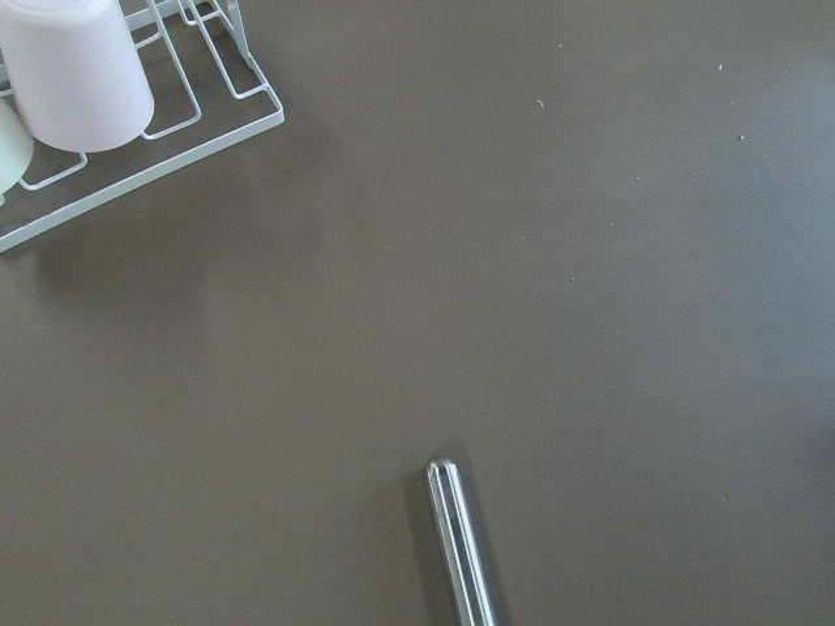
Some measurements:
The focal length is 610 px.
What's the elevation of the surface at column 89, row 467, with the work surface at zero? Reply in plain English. Its height is 0.0 inches.
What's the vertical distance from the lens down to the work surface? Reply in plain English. It's 16.4 inches up.
